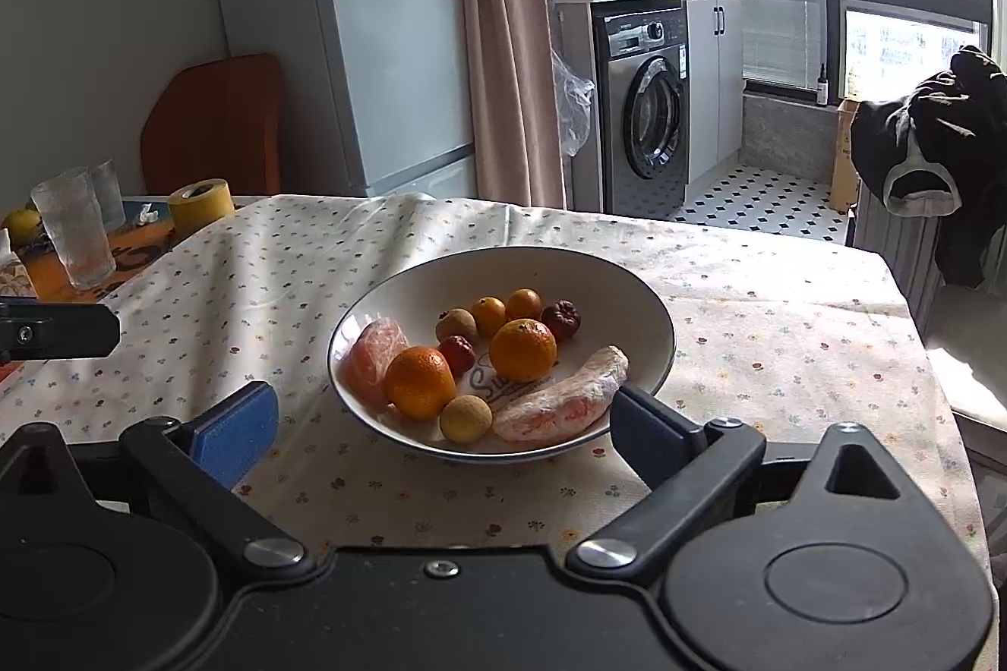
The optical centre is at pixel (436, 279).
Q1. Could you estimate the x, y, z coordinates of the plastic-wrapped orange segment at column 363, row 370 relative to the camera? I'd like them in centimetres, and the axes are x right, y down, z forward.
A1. [-4.4, 6.7, 31.5]

